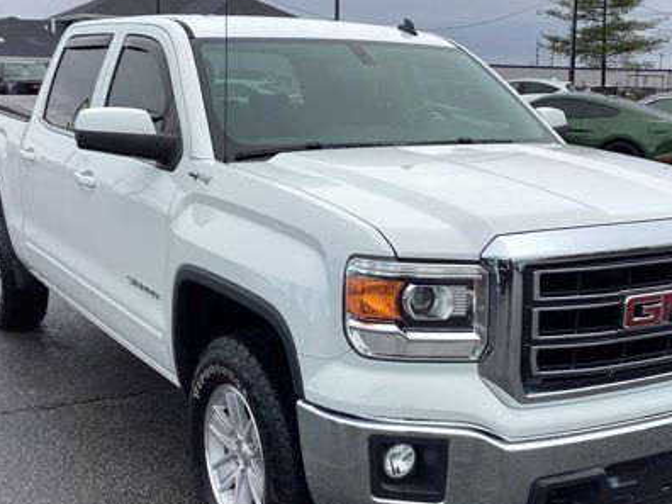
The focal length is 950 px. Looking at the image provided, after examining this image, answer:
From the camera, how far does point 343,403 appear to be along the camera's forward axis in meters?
2.61

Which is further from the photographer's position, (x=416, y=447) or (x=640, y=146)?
(x=640, y=146)

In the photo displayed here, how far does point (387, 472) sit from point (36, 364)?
12.0ft

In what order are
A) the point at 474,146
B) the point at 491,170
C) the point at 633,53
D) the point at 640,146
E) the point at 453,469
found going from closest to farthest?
the point at 453,469 → the point at 491,170 → the point at 474,146 → the point at 640,146 → the point at 633,53

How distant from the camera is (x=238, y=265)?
3.10m

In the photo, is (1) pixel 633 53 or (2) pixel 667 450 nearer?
(2) pixel 667 450

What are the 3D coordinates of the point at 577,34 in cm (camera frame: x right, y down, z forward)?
(1270, -1141, 4968)

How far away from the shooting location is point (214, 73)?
3885mm

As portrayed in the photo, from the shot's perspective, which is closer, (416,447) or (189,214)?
(416,447)

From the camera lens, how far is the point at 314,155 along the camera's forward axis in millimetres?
3595

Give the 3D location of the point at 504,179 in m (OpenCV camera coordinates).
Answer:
(0.56, -0.24, 3.16)

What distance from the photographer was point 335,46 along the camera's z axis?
4.36m

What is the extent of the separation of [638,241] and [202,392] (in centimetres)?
162

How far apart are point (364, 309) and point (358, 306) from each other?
0.02 m

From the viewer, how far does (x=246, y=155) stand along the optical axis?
3.57m

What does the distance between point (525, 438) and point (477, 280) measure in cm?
45

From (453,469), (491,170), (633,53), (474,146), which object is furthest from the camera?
(633,53)

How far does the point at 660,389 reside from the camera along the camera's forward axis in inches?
111

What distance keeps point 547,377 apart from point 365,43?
91.4 inches

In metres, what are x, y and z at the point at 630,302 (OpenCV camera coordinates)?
(0.85, 0.15, 2.70)

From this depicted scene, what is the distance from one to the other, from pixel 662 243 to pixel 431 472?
0.95 metres

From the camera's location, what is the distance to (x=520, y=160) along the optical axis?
3.58 meters

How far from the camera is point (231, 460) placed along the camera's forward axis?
342 cm
